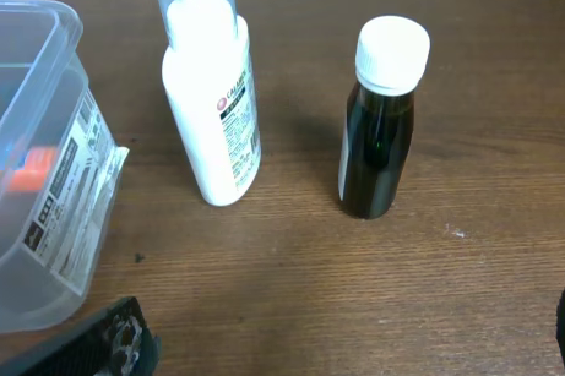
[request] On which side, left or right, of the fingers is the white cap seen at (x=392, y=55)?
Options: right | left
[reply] right
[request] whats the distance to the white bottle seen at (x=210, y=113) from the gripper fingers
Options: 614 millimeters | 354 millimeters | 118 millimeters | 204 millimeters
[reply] 118 millimeters
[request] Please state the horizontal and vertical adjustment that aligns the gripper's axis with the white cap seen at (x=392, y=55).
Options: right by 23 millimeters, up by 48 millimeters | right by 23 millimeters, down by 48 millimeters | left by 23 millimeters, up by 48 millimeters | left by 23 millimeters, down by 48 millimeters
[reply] right by 23 millimeters, up by 48 millimeters
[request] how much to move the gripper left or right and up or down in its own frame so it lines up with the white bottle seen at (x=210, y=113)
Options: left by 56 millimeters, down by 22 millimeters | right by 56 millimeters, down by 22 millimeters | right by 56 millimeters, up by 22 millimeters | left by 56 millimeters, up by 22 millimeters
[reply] left by 56 millimeters, up by 22 millimeters
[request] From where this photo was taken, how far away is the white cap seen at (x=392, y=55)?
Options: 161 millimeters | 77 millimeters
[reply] 161 millimeters
